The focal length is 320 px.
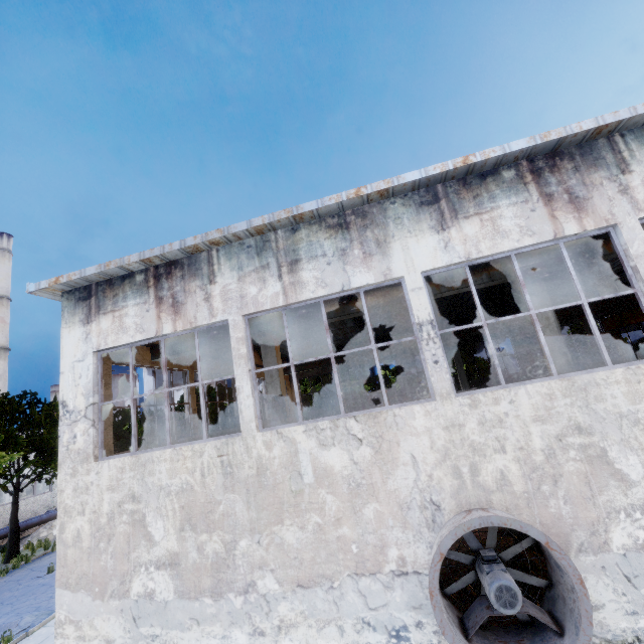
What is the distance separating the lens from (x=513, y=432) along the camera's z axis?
19.2 ft

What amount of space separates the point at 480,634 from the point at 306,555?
312 centimetres

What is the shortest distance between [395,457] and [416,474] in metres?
0.46

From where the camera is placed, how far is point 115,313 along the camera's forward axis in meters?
8.24

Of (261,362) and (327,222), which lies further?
(261,362)

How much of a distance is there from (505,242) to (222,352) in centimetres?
1334

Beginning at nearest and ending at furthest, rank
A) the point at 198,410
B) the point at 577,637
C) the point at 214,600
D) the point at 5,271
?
the point at 577,637
the point at 214,600
the point at 198,410
the point at 5,271

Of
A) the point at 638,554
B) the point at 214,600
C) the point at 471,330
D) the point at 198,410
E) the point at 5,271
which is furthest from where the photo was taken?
the point at 5,271

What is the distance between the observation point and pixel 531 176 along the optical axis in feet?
22.1

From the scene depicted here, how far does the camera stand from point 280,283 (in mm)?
7441

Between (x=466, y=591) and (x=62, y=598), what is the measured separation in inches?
375

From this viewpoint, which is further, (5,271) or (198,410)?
(5,271)

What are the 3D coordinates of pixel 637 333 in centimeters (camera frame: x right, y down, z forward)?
(7795, 286, 7956)

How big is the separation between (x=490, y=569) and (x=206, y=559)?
5281 millimetres

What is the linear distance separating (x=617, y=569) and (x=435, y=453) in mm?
3124

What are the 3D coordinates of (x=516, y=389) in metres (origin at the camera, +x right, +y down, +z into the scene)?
(3.61, 1.26, 5.97)

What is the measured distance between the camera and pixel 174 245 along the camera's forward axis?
7762 millimetres

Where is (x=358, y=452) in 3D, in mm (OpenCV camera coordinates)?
(721, 2559, 6324)

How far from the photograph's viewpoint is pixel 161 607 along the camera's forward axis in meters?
6.50

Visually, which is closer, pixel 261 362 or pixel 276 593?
pixel 276 593

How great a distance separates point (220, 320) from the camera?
7.58 m

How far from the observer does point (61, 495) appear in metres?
7.49

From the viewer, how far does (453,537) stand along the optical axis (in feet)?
16.8
